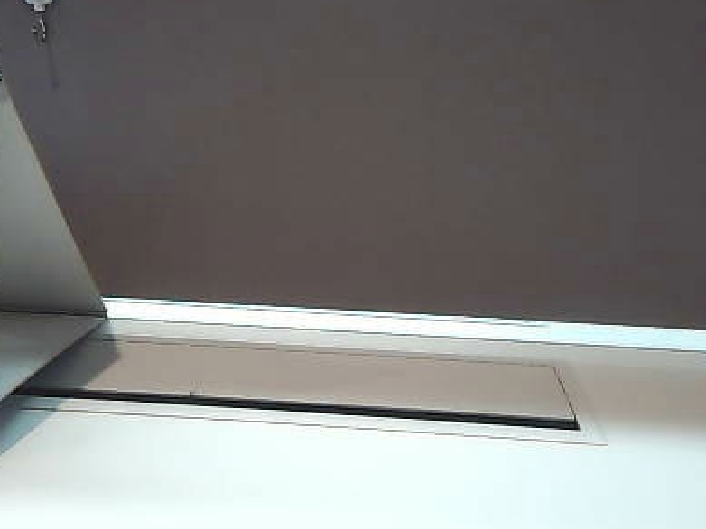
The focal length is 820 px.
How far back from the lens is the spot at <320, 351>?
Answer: 0.615 m
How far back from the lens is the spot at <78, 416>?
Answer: 0.504 m
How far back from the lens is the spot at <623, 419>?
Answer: 0.535 m
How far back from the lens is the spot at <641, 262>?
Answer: 0.622 m
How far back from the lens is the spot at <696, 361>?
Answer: 0.629 m
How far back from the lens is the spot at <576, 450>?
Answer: 0.496 m
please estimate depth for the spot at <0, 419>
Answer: 0.495 m
